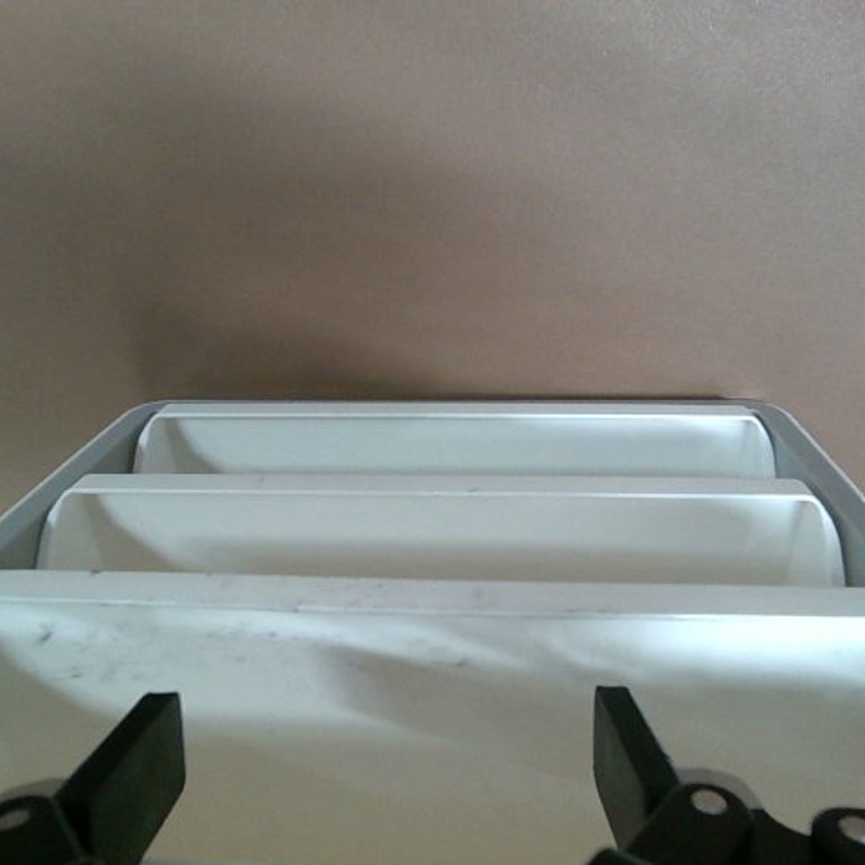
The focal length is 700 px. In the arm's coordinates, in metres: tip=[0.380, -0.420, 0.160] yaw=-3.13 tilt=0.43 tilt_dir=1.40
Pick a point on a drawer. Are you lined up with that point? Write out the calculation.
Drawer: at (433, 692)
Going straight down, the gripper lands at: (397, 671)
Error right in the image ~ 0.009 m
Error up in the image ~ -0.006 m
Image right, in the arm's axes = (cos(yaw), sin(yaw)) = (cos(-3.13), sin(-3.13)) = (-1.000, -0.012)
Image up, in the arm's axes = (-sin(yaw), cos(yaw)) = (0.012, -1.000)
Move = error right * image right + error up * image up = 0.009 * (-1.000, -0.012) + (-0.006) * (0.012, -1.000) = (-0.009, 0.006) m
Target = tip + move = (0.380, -0.420) + (-0.009, 0.006) = (0.371, -0.414) m
Length of the move = sqrt((-0.009)**2 + 0.006**2) = 0.011 m
Lined up (within 0.02 m)? 0.011 < 0.02, so yes
